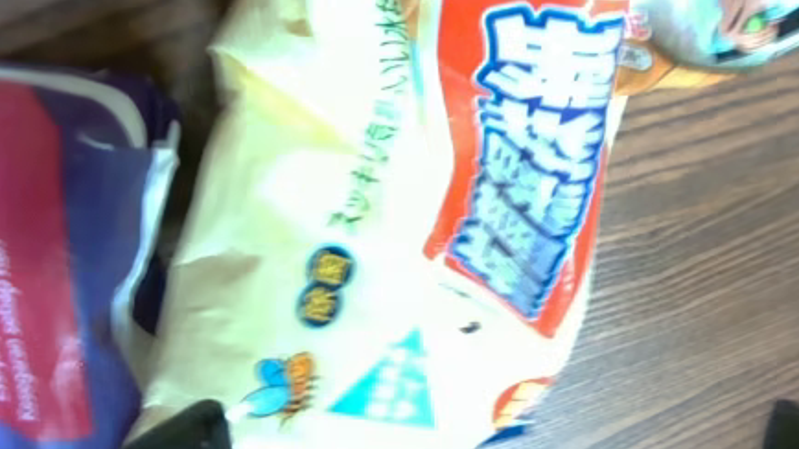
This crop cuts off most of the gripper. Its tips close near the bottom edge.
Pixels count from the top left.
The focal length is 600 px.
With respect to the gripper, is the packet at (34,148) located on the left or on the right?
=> left
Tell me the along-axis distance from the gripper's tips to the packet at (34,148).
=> 0.029 m
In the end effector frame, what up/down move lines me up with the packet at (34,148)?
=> 0.038 m up
